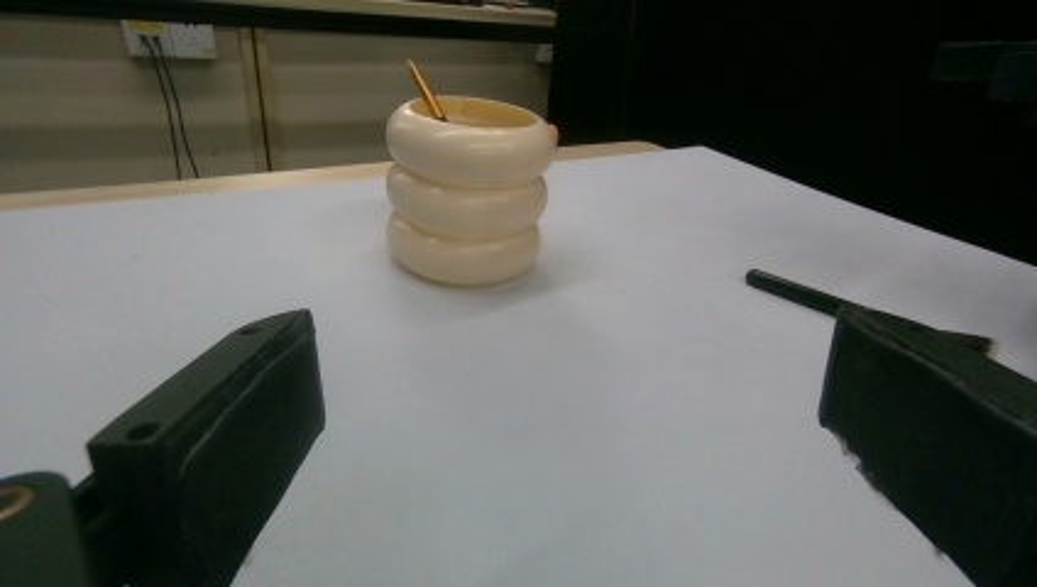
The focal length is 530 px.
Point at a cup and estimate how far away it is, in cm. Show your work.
Position in the image: (465, 187)
Endpoints: (387, 190), (546, 190)
Apparent size = 546 − 387 = 159 px
True size ≈ 9.6 cm
Distance from the camera = focal length × true size / apparent size = 530 × 9.6 / 159 = 32.0 cm
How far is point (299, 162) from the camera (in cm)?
151.0
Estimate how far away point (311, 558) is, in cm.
17.5
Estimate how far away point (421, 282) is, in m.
0.34
